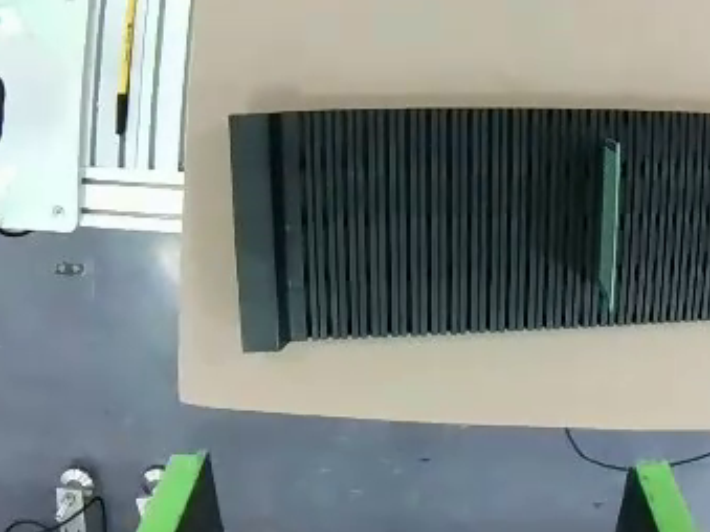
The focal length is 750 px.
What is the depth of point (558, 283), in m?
0.598
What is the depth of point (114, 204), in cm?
69.4
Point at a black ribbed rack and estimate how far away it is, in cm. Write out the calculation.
Pixel: (432, 220)
Endpoints: (523, 109), (535, 327)
Size in the image = √((535 − 523)² + (327 − 109)²) = 218 px
Actual size ≈ 17.5 cm
Distance from the camera = focal length × actual size ÷ size in the image = 750 × 17.5 ÷ 218 = 60.2 cm
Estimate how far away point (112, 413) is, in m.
1.549
